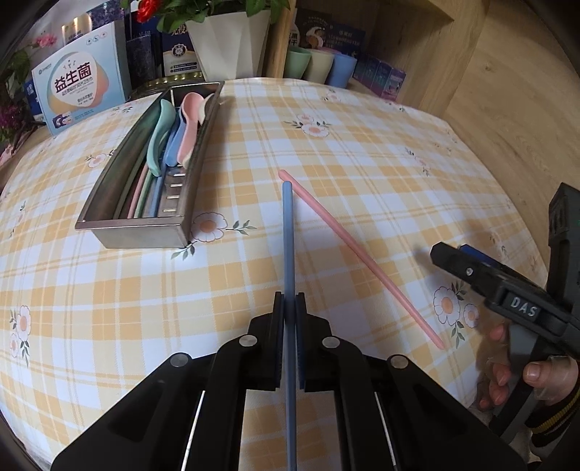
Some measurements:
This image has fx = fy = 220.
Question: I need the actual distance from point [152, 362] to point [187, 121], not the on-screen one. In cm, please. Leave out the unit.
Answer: 25.5

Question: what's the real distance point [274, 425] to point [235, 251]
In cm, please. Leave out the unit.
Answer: 12.8

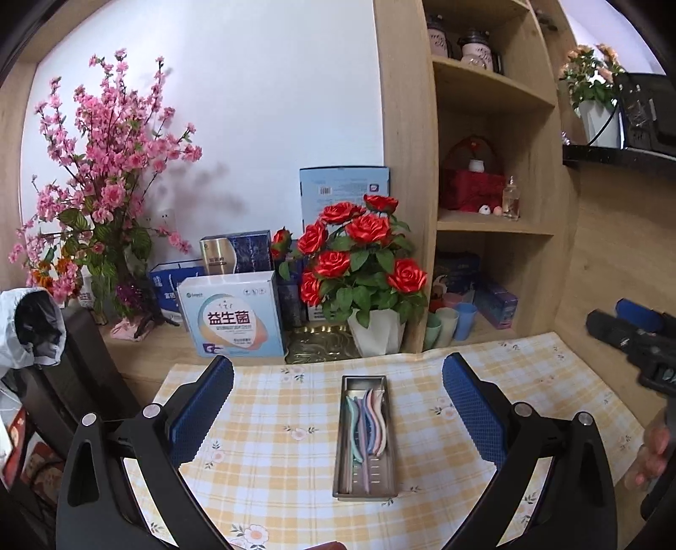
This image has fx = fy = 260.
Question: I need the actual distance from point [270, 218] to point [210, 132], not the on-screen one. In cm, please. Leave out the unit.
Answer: 38.7

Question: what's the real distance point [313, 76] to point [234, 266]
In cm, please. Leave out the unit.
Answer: 67.1

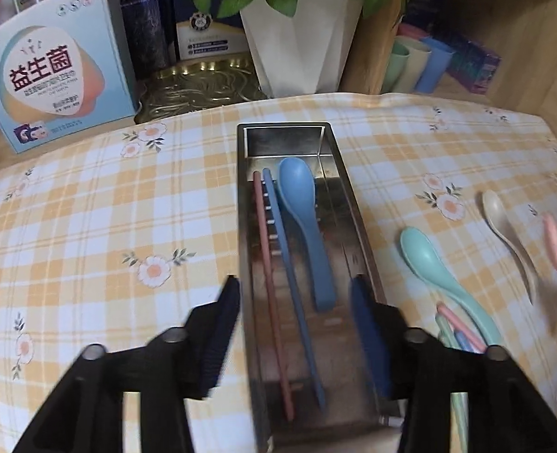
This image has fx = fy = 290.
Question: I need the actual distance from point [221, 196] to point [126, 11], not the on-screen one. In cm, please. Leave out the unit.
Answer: 38.9

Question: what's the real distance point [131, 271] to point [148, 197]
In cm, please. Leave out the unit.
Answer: 8.2

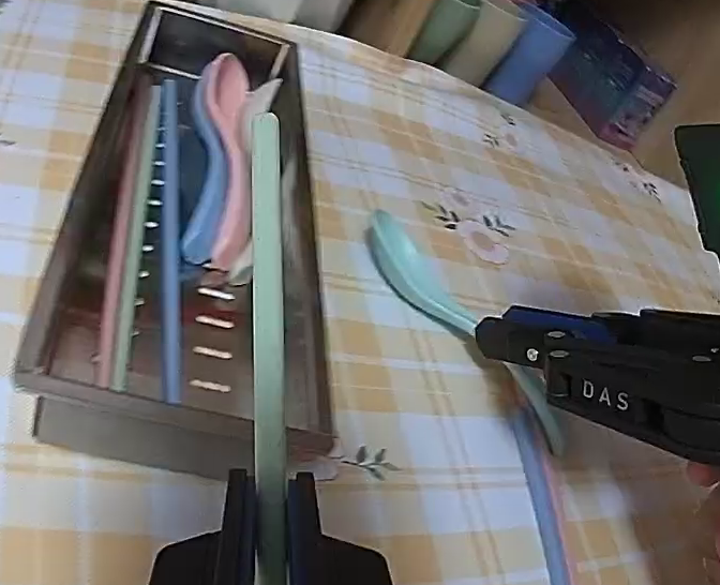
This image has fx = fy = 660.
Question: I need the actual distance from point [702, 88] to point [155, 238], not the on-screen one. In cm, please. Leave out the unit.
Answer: 69.1

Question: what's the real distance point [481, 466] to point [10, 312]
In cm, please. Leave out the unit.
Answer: 20.1

